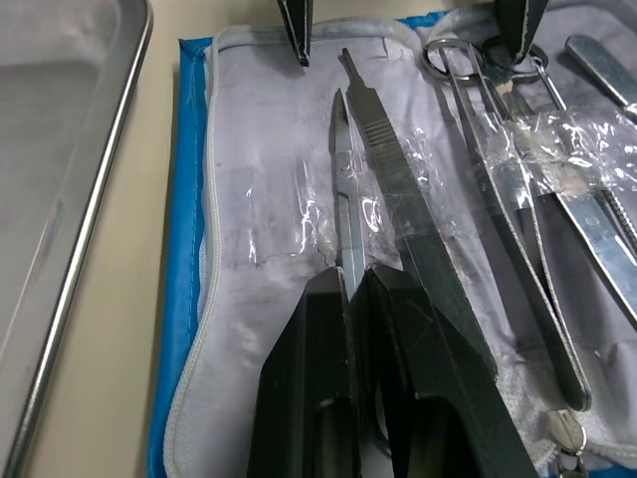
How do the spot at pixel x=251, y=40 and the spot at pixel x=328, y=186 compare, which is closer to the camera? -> The closer one is the spot at pixel x=328, y=186.
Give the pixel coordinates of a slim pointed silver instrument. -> x=343, y=198
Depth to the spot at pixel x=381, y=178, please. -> Looks like 0.123 m.
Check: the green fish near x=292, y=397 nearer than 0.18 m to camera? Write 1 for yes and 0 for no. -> I don't see any green fish in this image.
